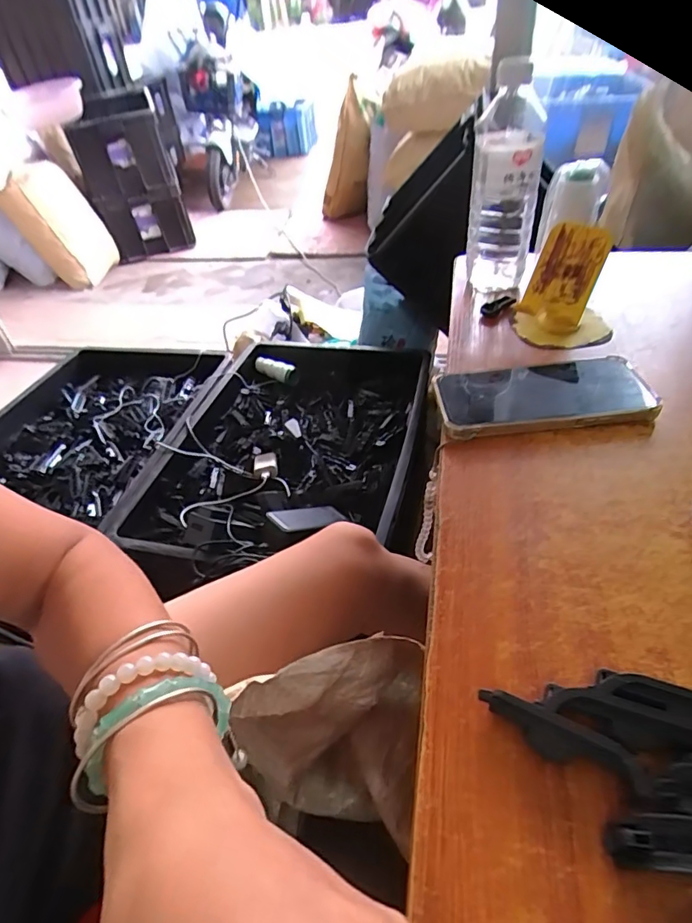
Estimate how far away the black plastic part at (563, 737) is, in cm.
22.8
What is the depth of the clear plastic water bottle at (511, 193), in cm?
53.5
